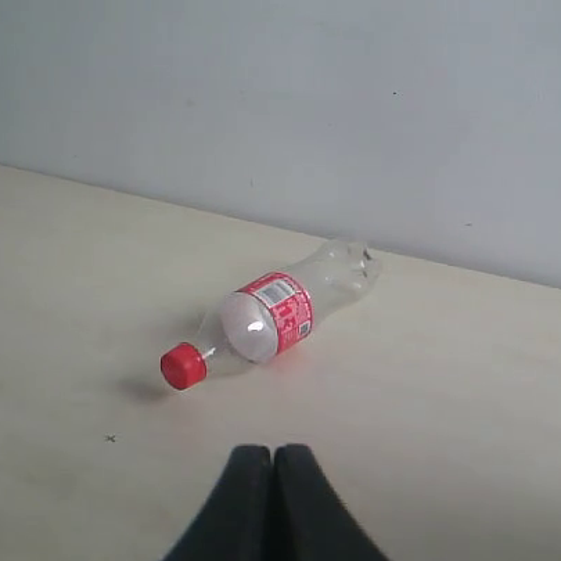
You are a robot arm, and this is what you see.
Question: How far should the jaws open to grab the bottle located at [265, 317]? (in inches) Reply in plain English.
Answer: Edge to edge, the bottle located at [265, 317] spans 2.4 inches.

